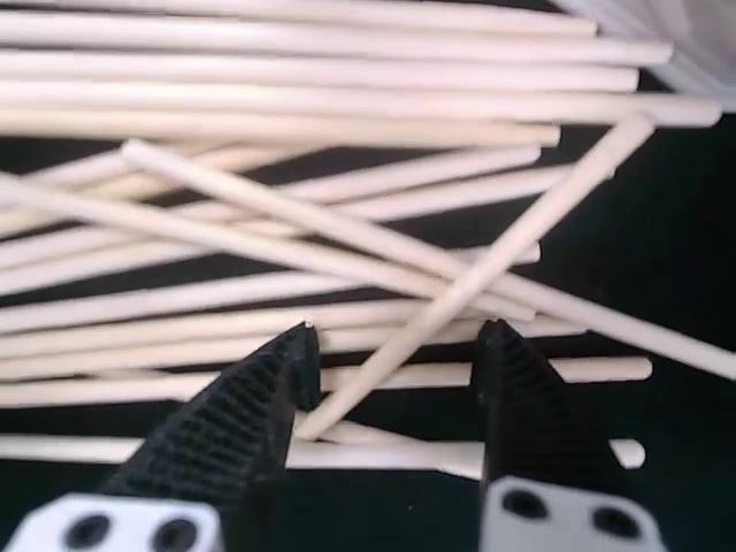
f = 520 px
**Question:** If you stretched a string from the spot at pixel (608, 323) straight to the spot at pixel (189, 41), how long would it be?
**Answer:** Between the spot at pixel (608, 323) and the spot at pixel (189, 41), the distance is 0.110 m.

**Question:** Would you say the spot at pixel (561, 395) is behind the spot at pixel (608, 323), depth-wise, from the camera's view? (Y/N)
**Answer:** N

**Question:** How far is the spot at pixel (386, 443) from where the picture was taken?
**Answer:** The range from the camera to the spot at pixel (386, 443) is 0.137 m.

**Question:** Let me check the distance from the spot at pixel (596, 369) to the spot at pixel (386, 443).
**Answer:** Between the spot at pixel (596, 369) and the spot at pixel (386, 443), the distance is 0.055 m.

**Question:** what is distance of the spot at pixel (596, 369) to the camera
**Answer:** The spot at pixel (596, 369) lies at roughly 0.127 m from the camera.

**Question:** Give me the depth of the spot at pixel (189, 41).
**Answer:** From the lens, the spot at pixel (189, 41) is about 0.105 m away.

**Question:** Please report the distance between the lens and the spot at pixel (322, 355).
**Answer:** The distance from the camera to the spot at pixel (322, 355) is 0.131 m.

**Question:** What is the distance between the camera and the spot at pixel (201, 221)?
**Answer:** The z-distance from the camera to the spot at pixel (201, 221) is 0.116 m.

